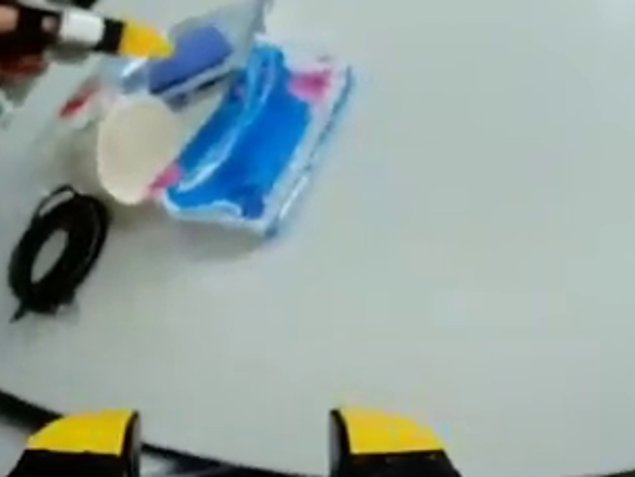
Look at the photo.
Question: Camera-wise, the paper cup at column 117, row 151 or the packet at column 205, row 57, which is closer?
Answer: paper cup

Question: Camera-wise, the tissue pack at column 252, row 142 or pixel column 377, row 332, which is closer?
Answer: pixel column 377, row 332

Question: Camera-wise, pixel column 429, row 173 or pixel column 200, row 67, which is closer?
Answer: pixel column 429, row 173

Question: Camera-wise, pixel column 146, row 421 or pixel column 92, row 250, which is closer?
Answer: pixel column 146, row 421

Question: Camera-wise, pixel column 390, row 409 or pixel column 178, row 59, which is closer?
Answer: pixel column 390, row 409

